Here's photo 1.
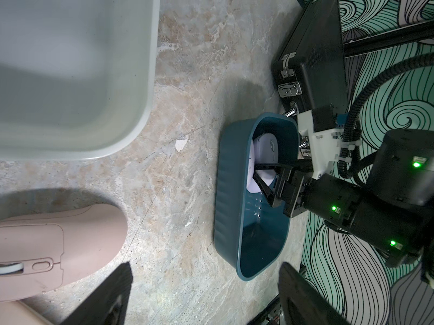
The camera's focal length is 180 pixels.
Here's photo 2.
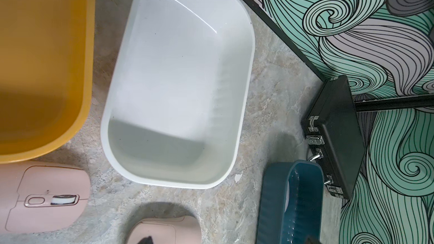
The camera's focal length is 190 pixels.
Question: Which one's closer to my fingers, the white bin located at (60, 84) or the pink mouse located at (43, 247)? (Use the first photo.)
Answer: the pink mouse

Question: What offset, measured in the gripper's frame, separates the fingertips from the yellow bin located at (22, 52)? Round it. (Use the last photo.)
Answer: left: 0.19 meters, up: 0.07 meters and forward: 0.12 meters

